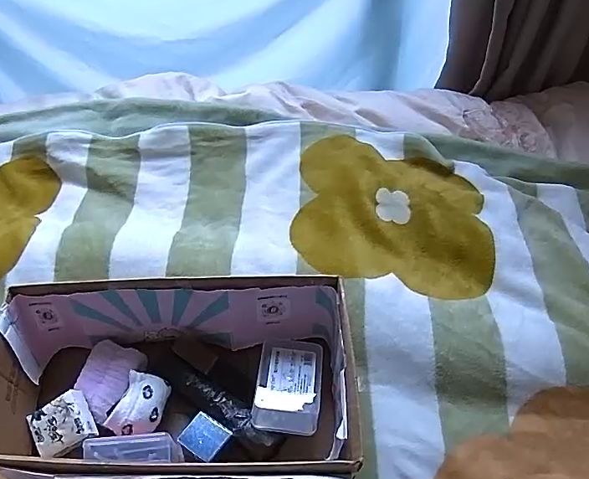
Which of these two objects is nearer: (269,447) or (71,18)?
(269,447)

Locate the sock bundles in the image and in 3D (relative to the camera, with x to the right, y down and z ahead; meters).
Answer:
(129, 392), at (-0.147, 0.133, 0.424)

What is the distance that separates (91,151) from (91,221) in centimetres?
13.5

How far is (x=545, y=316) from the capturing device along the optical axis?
1.618 feet

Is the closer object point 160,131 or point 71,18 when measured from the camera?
point 160,131

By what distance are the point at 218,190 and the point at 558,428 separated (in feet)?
1.580

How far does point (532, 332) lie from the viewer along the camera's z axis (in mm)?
482

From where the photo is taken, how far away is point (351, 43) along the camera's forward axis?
1009mm

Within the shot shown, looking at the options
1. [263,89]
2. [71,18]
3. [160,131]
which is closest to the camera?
[160,131]

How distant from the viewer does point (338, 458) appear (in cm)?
38.0

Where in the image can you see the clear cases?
[288,388]

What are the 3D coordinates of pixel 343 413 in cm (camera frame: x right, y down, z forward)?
(3.9, 13.1, 37.5)

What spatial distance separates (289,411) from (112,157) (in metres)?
0.450

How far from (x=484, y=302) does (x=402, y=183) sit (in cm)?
18.5

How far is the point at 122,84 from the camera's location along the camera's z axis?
0.777m

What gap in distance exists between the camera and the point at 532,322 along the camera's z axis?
49.1 centimetres

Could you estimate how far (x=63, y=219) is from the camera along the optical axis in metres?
0.606

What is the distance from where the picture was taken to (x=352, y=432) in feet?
1.157

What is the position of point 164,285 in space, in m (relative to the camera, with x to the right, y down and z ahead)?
(-0.113, 0.039, 0.438)
